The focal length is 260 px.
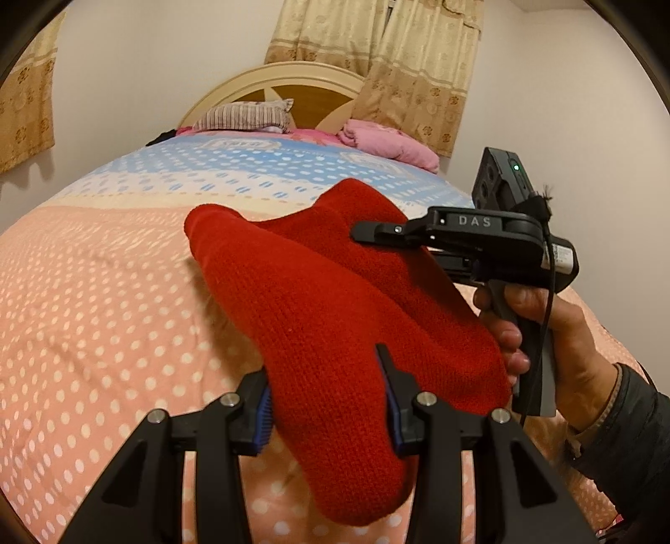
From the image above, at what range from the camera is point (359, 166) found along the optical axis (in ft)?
2.724

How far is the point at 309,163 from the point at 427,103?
4.741 feet

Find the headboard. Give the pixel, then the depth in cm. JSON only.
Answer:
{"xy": [289, 91], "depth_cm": 137.1}

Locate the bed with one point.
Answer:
(92, 301)

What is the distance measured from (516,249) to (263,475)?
0.199 m

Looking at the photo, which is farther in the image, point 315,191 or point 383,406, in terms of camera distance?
point 315,191

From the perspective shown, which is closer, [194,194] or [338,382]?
[338,382]

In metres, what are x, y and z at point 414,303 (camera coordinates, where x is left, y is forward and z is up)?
(-0.059, 0.166, -0.011)

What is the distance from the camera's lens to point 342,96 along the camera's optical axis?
141.0 centimetres

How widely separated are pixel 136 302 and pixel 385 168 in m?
1.006

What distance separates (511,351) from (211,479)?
17.8 centimetres

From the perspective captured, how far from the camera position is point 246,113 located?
1.229 metres

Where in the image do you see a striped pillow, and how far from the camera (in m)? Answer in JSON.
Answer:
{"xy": [246, 117], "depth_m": 1.231}

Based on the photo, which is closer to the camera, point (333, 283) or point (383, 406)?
point (383, 406)

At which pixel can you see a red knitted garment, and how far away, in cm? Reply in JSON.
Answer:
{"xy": [318, 318], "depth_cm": 10.0}

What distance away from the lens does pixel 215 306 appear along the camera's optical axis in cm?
21.9

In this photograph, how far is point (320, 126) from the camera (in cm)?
154.8

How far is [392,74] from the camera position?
1.285 meters

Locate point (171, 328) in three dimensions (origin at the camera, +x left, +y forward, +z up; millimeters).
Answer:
(134, 189, -36)

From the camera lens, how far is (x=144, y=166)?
514mm

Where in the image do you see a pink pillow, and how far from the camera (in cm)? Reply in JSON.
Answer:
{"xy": [389, 140], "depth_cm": 122.5}

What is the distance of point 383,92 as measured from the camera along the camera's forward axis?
137.6 cm
